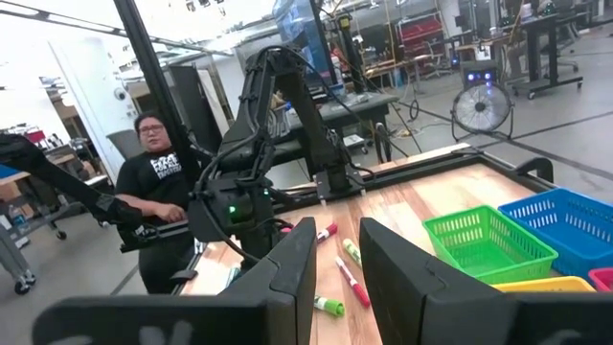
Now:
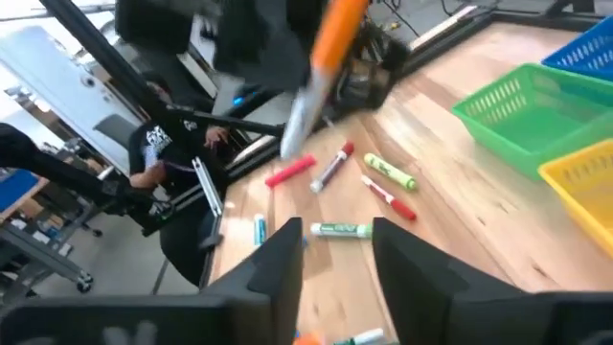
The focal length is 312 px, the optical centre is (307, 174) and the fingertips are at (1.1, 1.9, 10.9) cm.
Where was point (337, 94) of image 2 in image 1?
[339, 178]
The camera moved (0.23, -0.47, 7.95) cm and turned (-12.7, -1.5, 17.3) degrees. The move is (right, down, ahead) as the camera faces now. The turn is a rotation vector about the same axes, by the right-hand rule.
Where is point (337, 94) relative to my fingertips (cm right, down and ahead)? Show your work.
In image 1: (339, 178)
Lens distortion: small
Without the rotation = (339, 178) rotated by (12.7, 1.5, -17.3) degrees = (337, 97)
Parallax in y = 97 - 94 = 3 px, too small to triangulate
Estimated depth ≈ 23.5 cm
Right of the camera = (x - centre x) × depth / focal length = (337 - 307) × 23.5 / 312 = 2.3 cm
Down from the camera = (y - centre y) × depth / focal length = (94 - 174) × 23.5 / 312 = -6.0 cm
From the fingertips = (right, down, depth) - fingertips = (2.3, -6.0, 23.5) - (1.1, 1.9, 10.9) = (1.2, -7.9, 12.6) cm
Between the fingers? no
